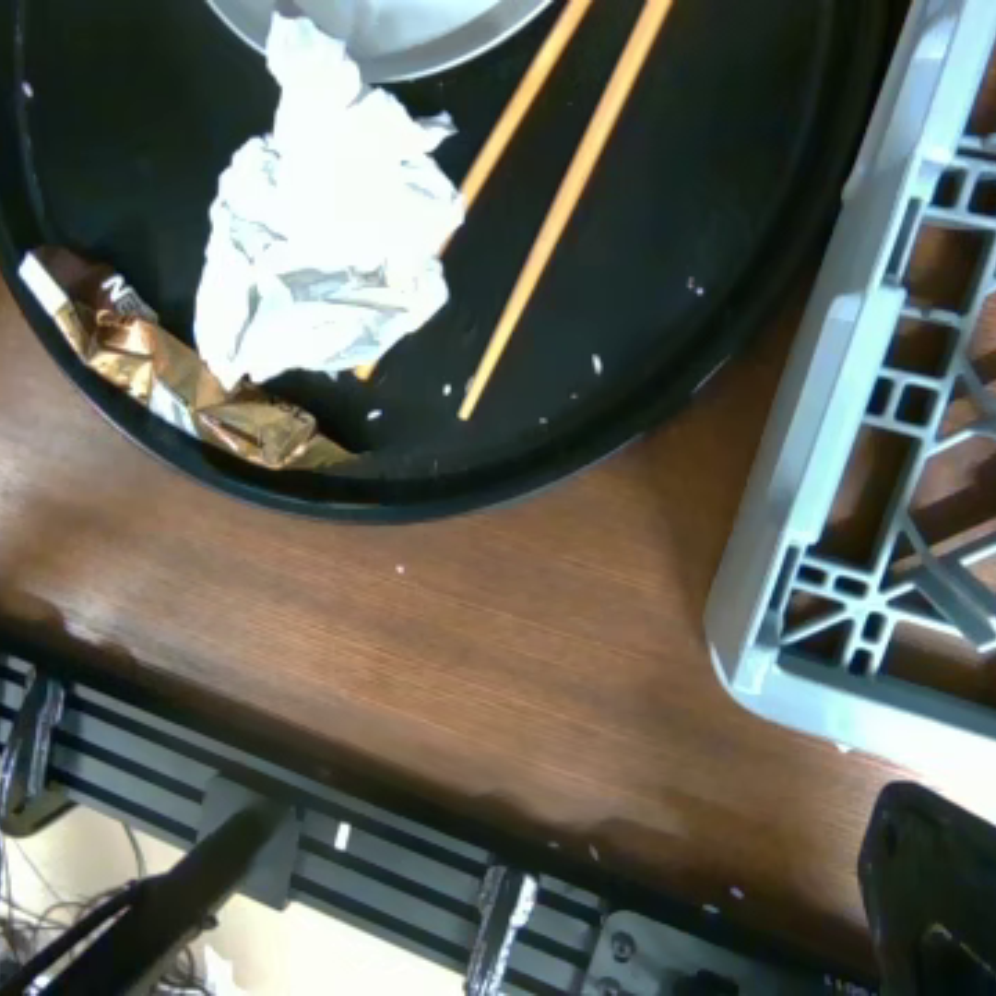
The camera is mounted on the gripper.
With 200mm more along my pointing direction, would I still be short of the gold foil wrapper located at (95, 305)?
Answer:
Yes.
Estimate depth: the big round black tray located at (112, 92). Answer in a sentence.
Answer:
The camera sees the big round black tray located at (112, 92) at a depth of 386mm.
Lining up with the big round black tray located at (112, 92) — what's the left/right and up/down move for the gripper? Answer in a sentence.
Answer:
Along its own axes, the gripper should go toward the big round black tray located at (112, 92) by 134mm left and 70mm up.
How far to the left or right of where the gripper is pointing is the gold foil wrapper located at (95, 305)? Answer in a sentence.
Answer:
With respect to the gripper tips, the lateral displacement of the gold foil wrapper located at (95, 305) is 139mm left.
